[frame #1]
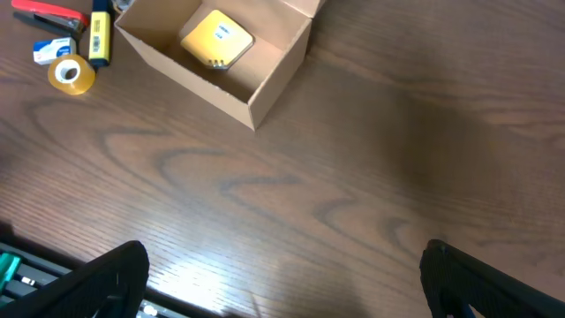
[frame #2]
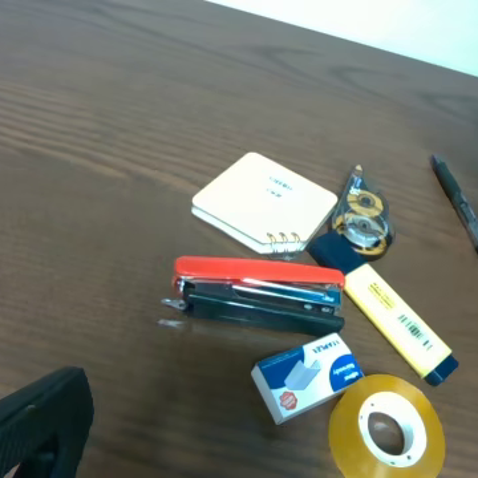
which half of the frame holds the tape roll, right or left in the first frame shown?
left
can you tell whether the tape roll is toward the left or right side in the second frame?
right
